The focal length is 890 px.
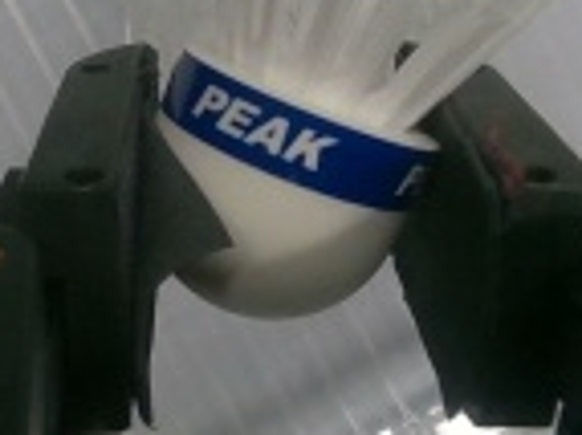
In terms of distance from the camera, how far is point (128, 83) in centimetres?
10.3

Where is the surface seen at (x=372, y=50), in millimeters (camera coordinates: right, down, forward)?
(8, -17, 92)

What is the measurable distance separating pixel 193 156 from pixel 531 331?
0.040 meters

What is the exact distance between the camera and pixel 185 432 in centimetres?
18.2

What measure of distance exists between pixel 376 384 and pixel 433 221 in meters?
0.095

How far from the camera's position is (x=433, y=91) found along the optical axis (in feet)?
0.310

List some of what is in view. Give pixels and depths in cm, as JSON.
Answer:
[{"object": "bin", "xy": [2, 10], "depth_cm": 17.5}]

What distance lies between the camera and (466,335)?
0.296 ft

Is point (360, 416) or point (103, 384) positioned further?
point (360, 416)

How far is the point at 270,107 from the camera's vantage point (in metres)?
0.094

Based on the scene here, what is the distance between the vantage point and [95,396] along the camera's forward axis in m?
0.086

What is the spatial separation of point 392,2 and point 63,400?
51mm

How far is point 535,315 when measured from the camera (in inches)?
3.40

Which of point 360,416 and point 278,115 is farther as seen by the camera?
point 360,416

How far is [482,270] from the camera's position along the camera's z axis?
86mm

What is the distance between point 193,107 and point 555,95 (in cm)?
11.6

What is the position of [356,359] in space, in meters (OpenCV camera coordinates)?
(0.013, 0.029, 0.187)
